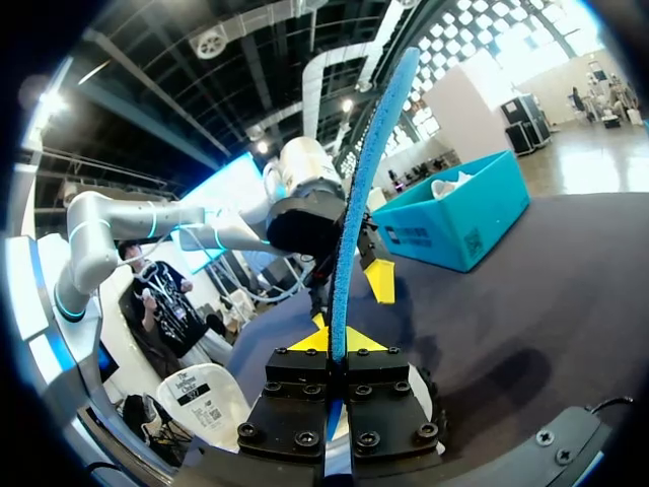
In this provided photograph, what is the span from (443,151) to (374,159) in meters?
7.234

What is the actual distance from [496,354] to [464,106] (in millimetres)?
6104

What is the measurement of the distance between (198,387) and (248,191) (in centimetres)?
173.2

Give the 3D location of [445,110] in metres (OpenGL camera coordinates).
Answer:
(2.942, 3.836, -4.416)

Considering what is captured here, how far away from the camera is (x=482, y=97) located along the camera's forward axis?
10.666 ft

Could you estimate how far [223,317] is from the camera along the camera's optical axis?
11.671 feet

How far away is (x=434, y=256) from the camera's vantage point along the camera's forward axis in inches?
16.20

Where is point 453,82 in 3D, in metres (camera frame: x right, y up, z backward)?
(2.955, 4.285, -3.618)

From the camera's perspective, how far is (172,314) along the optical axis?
1127mm

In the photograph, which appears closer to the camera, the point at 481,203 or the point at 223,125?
the point at 481,203

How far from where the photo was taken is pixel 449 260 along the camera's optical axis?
368 millimetres

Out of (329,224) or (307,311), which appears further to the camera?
(307,311)

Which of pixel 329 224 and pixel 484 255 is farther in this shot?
pixel 484 255

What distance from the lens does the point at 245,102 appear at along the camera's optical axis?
421.5cm

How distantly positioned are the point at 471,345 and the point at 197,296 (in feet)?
13.842

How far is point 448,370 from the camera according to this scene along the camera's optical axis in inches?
7.43

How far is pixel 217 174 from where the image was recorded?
5.084ft

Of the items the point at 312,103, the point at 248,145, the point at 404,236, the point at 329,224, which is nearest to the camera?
the point at 329,224

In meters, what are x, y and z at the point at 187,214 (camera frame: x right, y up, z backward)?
(-0.450, 0.103, -0.511)

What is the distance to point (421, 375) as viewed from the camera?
5.29 inches

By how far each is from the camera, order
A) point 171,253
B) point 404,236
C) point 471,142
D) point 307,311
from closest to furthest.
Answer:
point 404,236, point 307,311, point 171,253, point 471,142

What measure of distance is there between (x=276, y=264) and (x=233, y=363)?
2.101 meters

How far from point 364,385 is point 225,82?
556.9 centimetres
